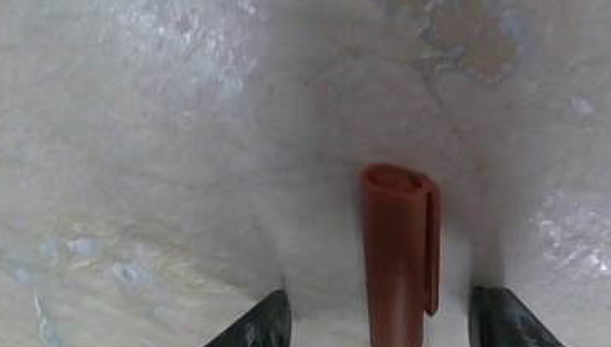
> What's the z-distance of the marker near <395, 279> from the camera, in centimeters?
13.7 cm
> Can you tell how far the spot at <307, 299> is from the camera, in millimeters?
152 mm
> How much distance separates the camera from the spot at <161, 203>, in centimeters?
14.5 cm
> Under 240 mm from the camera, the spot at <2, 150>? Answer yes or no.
yes
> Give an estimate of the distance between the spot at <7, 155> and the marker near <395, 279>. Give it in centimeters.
7.5 cm
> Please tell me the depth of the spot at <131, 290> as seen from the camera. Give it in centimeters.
15.7 cm
